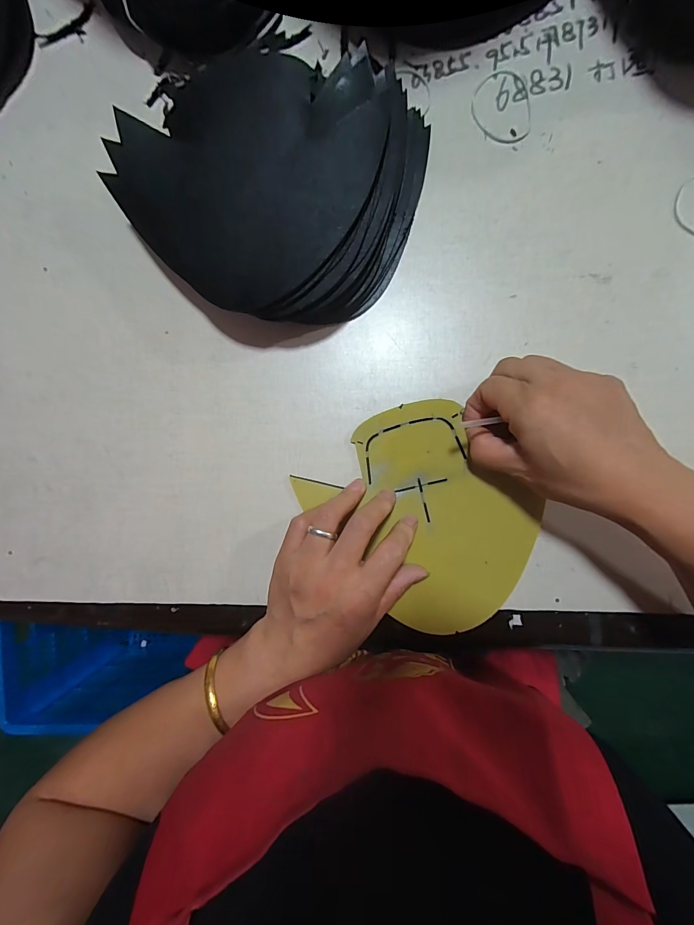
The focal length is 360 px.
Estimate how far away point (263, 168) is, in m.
0.260
